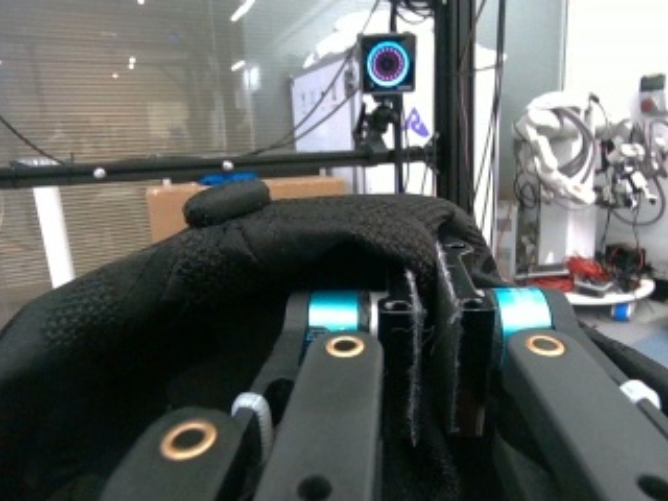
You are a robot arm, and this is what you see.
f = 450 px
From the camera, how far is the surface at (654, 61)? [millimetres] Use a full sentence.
From the lens, the surface at (654, 61) is about 2686 mm away.

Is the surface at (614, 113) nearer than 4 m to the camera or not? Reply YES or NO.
YES

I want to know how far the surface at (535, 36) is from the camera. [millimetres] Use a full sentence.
The surface at (535, 36) sits 2967 mm from the camera.

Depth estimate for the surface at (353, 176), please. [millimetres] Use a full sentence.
Along the camera's viewing axis, the surface at (353, 176) is 1892 mm out.

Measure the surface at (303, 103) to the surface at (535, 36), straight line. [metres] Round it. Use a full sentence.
Measured in 3D, the distance from the surface at (303, 103) to the surface at (535, 36) is 1.82 m.

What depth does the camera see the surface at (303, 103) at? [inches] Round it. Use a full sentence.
Measured from the camera, the surface at (303, 103) is 89 in away.

